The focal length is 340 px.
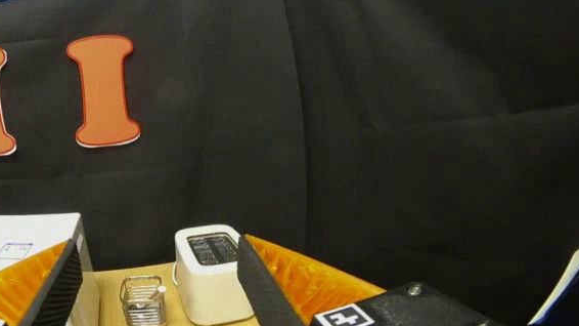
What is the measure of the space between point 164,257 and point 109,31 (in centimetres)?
69.5

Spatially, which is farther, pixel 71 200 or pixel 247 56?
pixel 247 56

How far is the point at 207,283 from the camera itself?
0.482m

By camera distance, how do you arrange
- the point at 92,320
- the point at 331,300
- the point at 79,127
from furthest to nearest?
the point at 79,127
the point at 92,320
the point at 331,300

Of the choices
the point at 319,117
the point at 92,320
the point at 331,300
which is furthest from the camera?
the point at 319,117

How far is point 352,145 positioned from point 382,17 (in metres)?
0.380

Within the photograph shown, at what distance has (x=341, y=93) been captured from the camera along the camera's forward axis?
89.8 centimetres

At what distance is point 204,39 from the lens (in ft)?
2.573

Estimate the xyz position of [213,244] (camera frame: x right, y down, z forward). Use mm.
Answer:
(-123, 165, 558)

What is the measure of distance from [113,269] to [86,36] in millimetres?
699

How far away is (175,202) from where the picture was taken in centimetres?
80.3

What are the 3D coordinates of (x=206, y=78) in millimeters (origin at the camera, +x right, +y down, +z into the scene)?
(-212, -248, 801)

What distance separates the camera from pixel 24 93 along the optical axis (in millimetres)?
554

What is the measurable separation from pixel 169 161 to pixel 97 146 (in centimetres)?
18.5

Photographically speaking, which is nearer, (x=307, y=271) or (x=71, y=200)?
(x=307, y=271)

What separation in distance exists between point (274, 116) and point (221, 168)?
22.2 cm

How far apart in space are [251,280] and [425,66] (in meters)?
0.738

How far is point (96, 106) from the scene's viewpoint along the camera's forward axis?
2.148 feet

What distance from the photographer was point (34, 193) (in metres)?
0.607

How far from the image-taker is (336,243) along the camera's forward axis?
3.173 ft

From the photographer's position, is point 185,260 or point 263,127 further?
point 263,127

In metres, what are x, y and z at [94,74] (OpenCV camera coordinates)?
(-0.451, -0.231, 0.638)

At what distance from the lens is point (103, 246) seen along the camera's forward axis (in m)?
0.722
